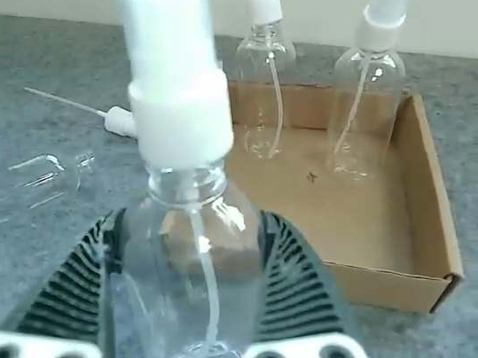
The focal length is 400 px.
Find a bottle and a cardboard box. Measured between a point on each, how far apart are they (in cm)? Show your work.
Bottle: at (370, 83), depth ≈ 24.0 cm
Cardboard box: at (382, 229), depth ≈ 25.5 cm
Difference across the image ≈ 9.2 cm
Depth difference = 25.5 - 24.0 = 1.5 cm
Straight-line distance = √(difference across the image² + depth difference²) = √(9.2² + 1.5²) = 9.3 cm
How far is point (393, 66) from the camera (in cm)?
23.3
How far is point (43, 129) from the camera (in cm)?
36.8
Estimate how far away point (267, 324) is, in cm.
8.3
